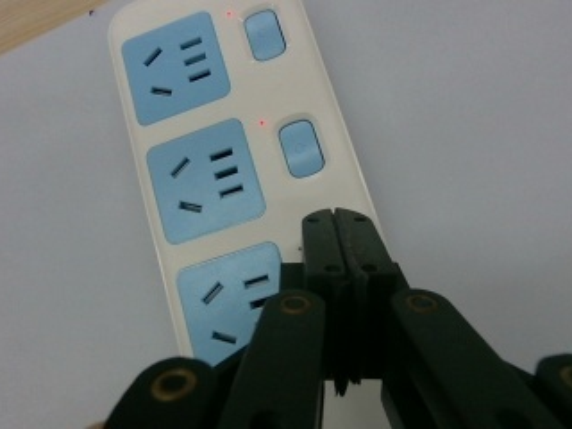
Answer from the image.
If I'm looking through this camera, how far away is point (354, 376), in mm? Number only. 79
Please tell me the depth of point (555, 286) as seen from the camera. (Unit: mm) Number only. 128
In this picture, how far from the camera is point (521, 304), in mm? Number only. 129
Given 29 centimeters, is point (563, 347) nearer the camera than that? yes
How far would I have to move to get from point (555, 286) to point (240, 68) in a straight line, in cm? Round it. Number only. 13
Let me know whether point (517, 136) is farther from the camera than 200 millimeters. no
